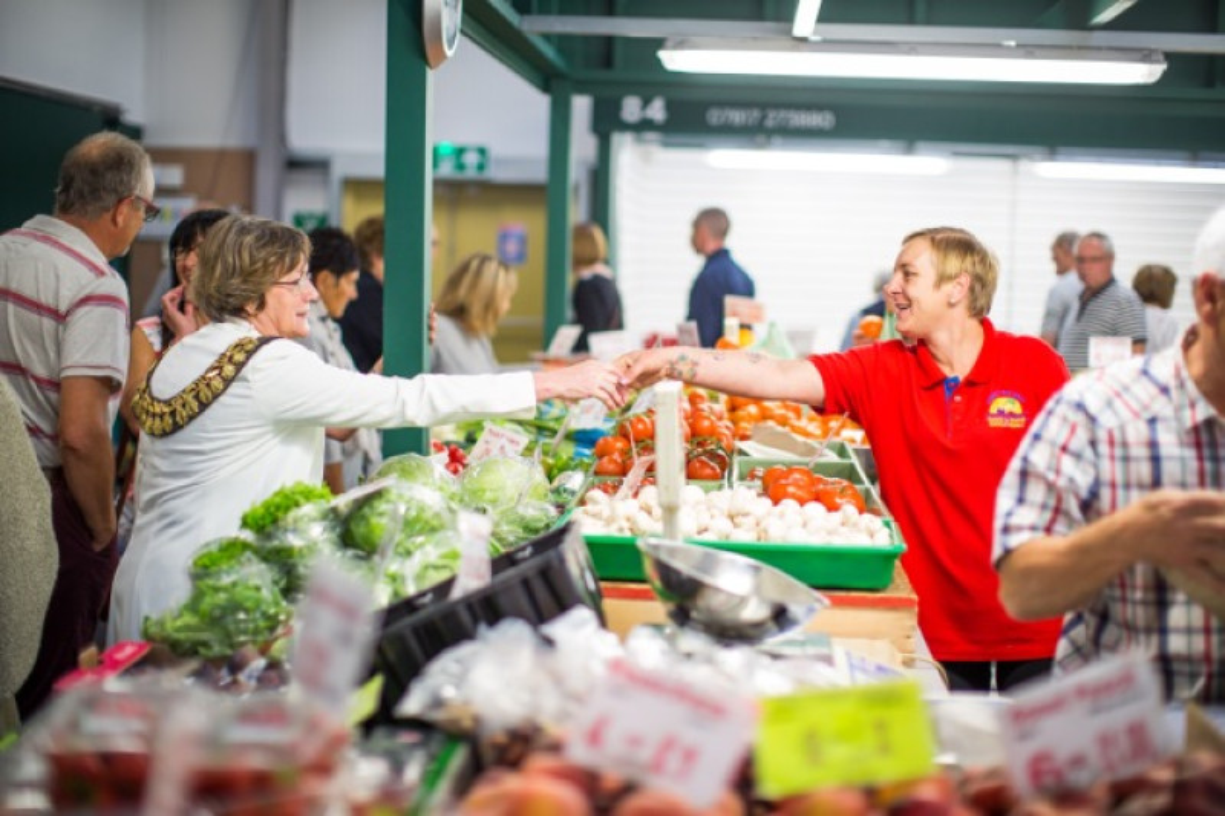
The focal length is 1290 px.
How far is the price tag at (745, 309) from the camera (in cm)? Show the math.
Edges: (723, 308), (765, 313)
True size ≈ 25.9 cm
Apparent size = √((765 − 723)² + (313 − 308)²) = 42 px
Distance = focal length × true size / apparent size = 1290 × 25.9 / 42 = 795.5 cm
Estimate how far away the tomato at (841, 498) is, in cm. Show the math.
Edges: (815, 494), (863, 497)
True size ≈ 13.7 cm
Apparent size = √((863 − 815)² + (497 − 494)²) = 48 px
Distance = focal length × true size / apparent size = 1290 × 13.7 / 48 = 368.2 cm
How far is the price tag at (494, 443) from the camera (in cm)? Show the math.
Edges: (470, 450), (529, 441)
True size ≈ 18.2 cm
Apparent size = √((529 − 470)² + (450 − 441)²) = 60 px
Distance = focal length × true size / apparent size = 1290 × 18.2 / 60 = 391.3 cm
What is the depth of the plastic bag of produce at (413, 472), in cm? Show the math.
Edges: (374, 472), (457, 488)
True size ≈ 22.7 cm
Apparent size = √((457 − 374)² + (488 − 472)²) = 85 px
Distance = focal length × true size / apparent size = 1290 × 22.7 / 85 = 344.5 cm
